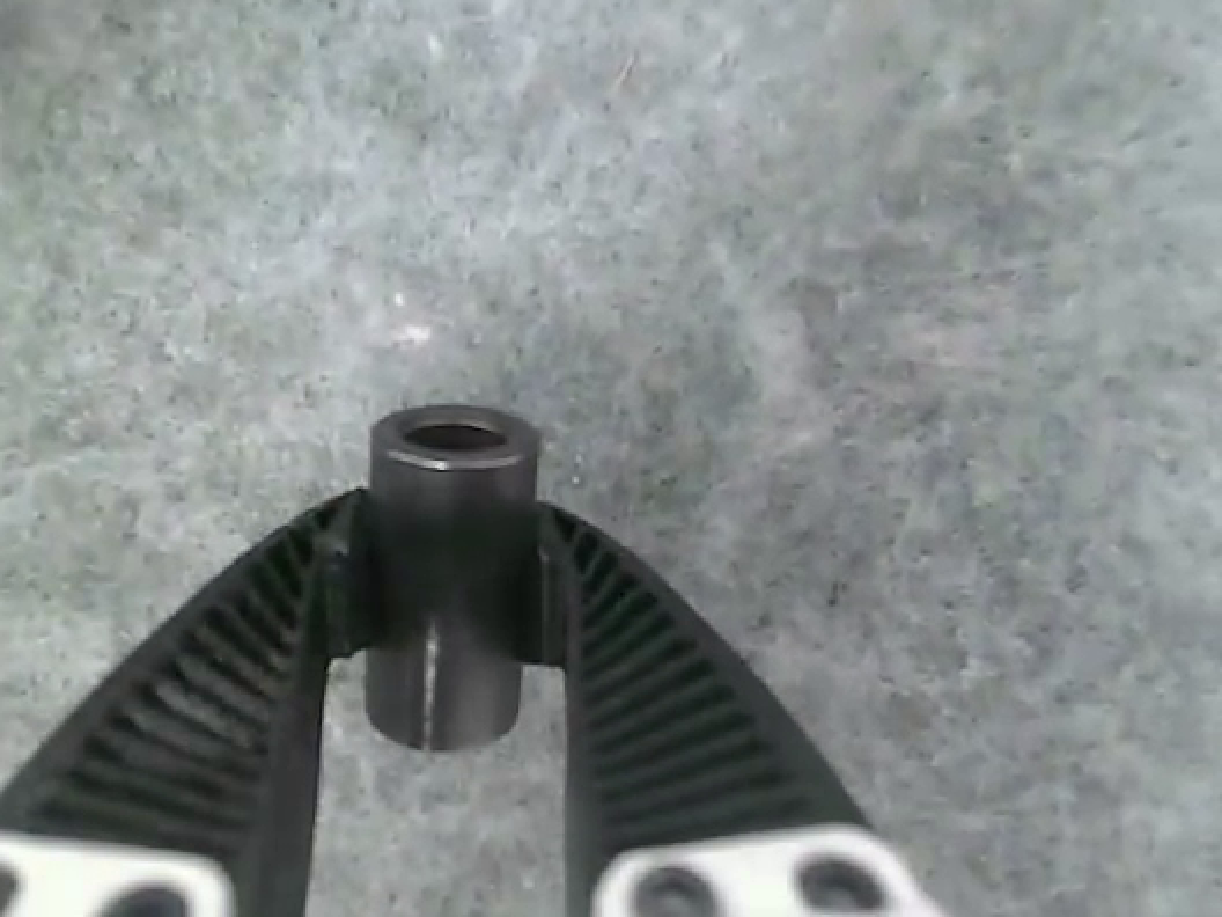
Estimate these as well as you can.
From one end to the other, the dark metal tube sleeve is roughly four centimetres.
